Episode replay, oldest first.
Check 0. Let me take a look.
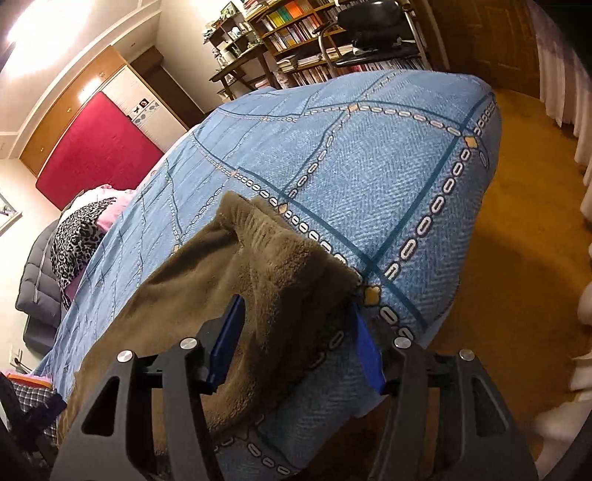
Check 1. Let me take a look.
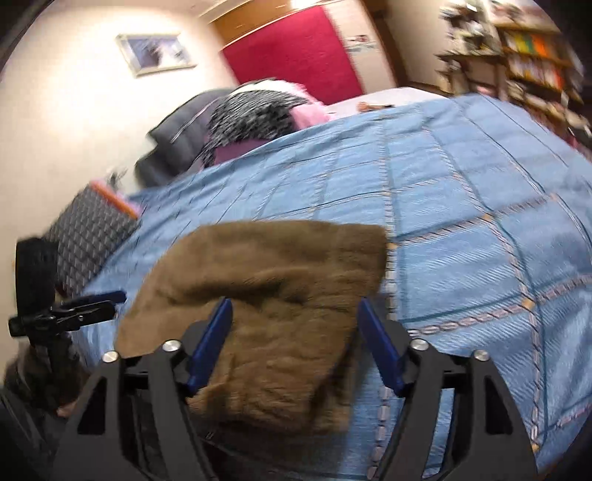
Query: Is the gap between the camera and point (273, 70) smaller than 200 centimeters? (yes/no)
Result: no
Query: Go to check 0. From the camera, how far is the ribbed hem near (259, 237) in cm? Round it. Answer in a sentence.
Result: Measured from the camera, the ribbed hem near (259, 237) is 14 centimeters away.
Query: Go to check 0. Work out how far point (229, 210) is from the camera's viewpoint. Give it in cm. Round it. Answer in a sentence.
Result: The estimated depth of point (229, 210) from the camera is 18 centimeters.
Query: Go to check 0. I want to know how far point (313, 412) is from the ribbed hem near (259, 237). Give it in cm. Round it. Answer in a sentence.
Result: From point (313, 412) to the ribbed hem near (259, 237) it is 11 centimeters.
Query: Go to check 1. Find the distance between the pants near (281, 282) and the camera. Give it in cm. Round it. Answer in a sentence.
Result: The camera's distance to the pants near (281, 282) comes out to 17 centimeters.
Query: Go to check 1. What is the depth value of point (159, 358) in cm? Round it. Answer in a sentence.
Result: The camera is separated from point (159, 358) by 6 centimeters.
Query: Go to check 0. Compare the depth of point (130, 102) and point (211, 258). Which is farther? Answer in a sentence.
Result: Seen from the camera, of point (130, 102) and point (211, 258) the further one is point (130, 102).
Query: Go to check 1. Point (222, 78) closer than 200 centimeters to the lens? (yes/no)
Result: no
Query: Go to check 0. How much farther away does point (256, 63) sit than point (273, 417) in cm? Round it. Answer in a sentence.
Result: From the camera, point (256, 63) is more distant than point (273, 417) by 224 centimeters.
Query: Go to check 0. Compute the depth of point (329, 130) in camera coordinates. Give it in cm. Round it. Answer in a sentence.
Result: Point (329, 130) has a depth from the camera of 22 centimeters.
